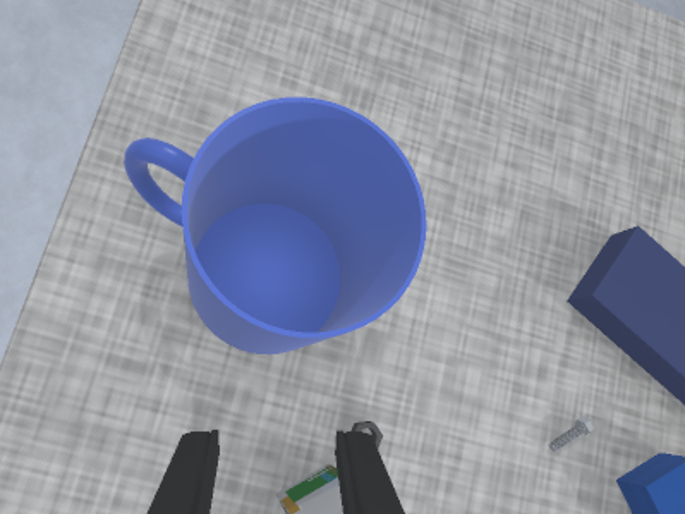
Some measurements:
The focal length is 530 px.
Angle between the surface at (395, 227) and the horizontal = 90 deg
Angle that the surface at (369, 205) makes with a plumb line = 0 deg
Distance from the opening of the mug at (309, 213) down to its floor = 11.8 cm
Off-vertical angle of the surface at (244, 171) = 0 deg
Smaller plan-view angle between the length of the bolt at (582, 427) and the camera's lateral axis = 30 deg
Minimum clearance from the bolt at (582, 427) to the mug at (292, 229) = 15.4 cm
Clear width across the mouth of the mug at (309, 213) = 8.8 cm
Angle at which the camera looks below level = 69 deg
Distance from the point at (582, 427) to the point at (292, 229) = 21.5 cm
